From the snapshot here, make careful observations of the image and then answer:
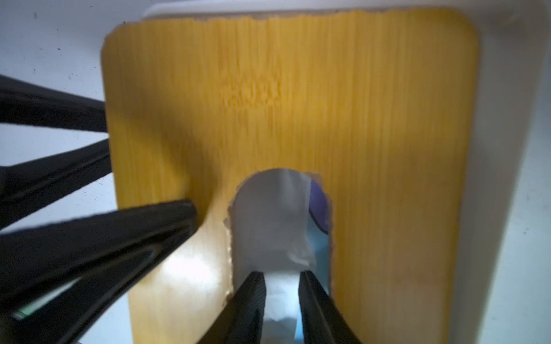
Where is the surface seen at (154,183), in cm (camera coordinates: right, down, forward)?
(-5.6, 0.6, 8.8)

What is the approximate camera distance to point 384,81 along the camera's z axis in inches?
3.02

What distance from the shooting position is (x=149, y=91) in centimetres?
8.1

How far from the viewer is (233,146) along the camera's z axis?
8.4cm

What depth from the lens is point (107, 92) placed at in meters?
0.083

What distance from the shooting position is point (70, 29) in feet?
0.587

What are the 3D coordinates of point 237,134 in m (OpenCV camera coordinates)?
(-0.017, -0.014, 0.083)

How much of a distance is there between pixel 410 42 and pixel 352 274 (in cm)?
9.0

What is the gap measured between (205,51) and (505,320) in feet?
0.886

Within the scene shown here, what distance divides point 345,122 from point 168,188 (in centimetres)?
8.2

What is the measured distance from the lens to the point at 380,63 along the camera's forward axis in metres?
0.076

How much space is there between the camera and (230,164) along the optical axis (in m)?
0.085

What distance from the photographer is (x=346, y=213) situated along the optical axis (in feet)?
0.270

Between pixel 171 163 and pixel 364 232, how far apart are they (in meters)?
0.089

